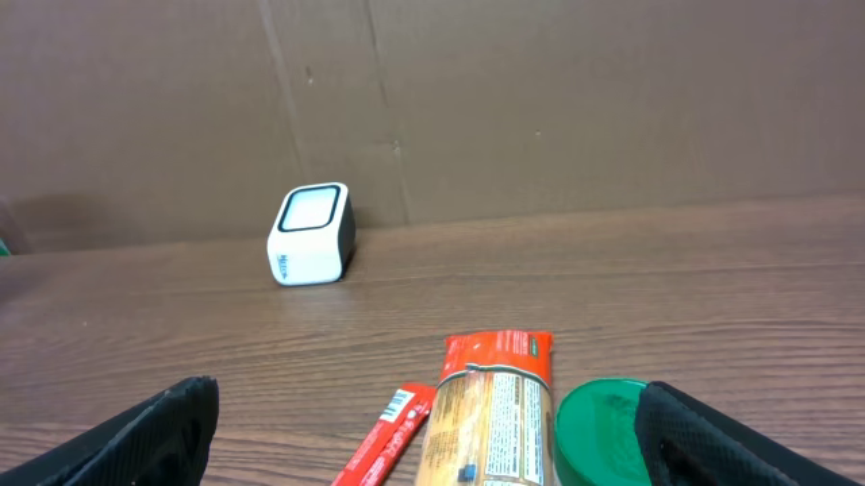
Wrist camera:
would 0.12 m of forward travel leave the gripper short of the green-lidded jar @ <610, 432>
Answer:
no
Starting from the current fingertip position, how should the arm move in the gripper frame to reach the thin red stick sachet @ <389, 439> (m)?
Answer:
Head 0.027 m left, 0.175 m down and 0.142 m forward.
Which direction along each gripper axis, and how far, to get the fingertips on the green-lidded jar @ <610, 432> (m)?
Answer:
The fingertips will meet the green-lidded jar @ <610, 432> after a gripper-frame move of 0.080 m right, 0.085 m down and 0.068 m forward.
